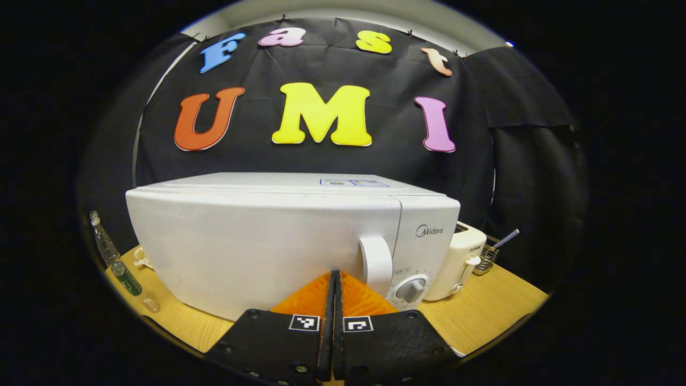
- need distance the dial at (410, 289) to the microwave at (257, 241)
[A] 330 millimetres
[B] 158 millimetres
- B
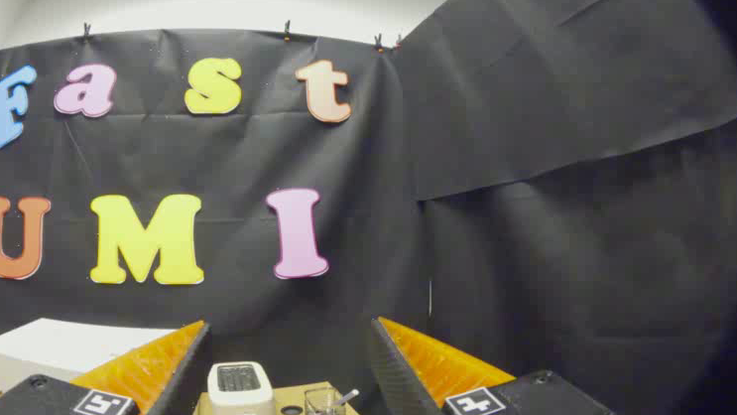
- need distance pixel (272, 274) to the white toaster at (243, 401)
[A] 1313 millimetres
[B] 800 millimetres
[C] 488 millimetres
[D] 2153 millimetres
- C
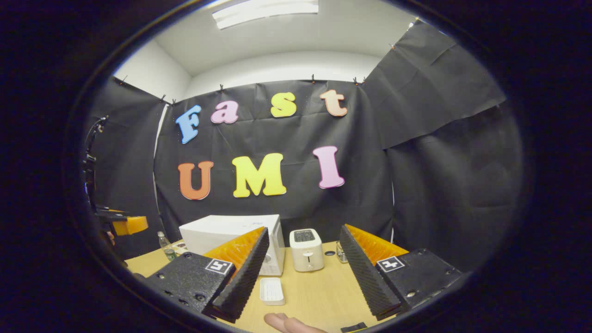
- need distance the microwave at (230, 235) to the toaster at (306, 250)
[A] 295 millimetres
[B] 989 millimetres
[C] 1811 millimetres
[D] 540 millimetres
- A
